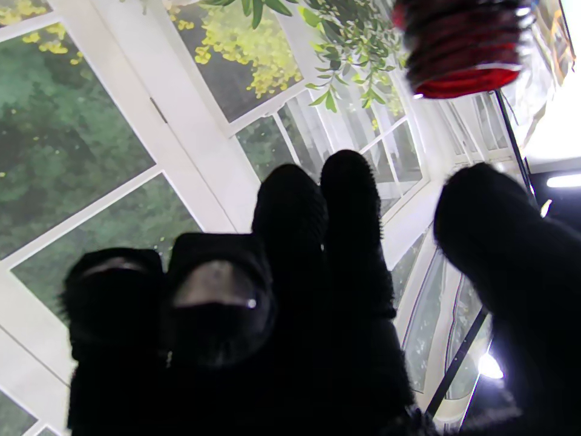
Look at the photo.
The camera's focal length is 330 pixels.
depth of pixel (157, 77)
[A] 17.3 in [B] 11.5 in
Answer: A
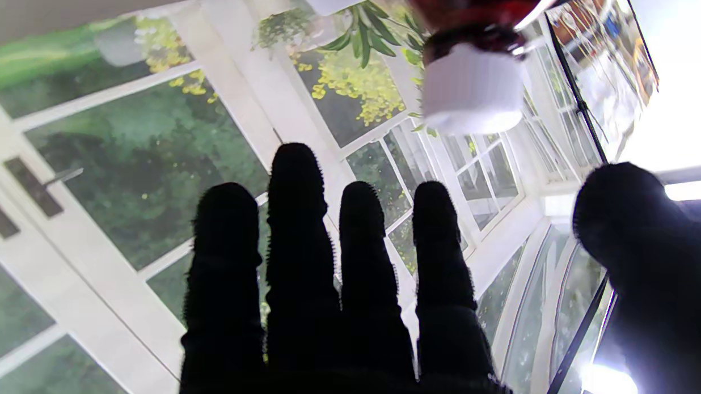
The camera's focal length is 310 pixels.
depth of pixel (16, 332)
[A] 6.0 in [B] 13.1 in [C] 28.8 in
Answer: B
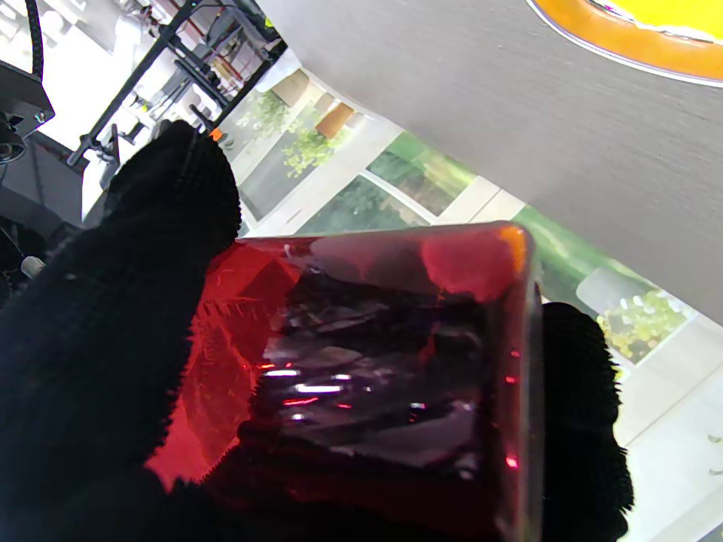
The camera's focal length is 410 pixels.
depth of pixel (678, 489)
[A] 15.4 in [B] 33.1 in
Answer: A
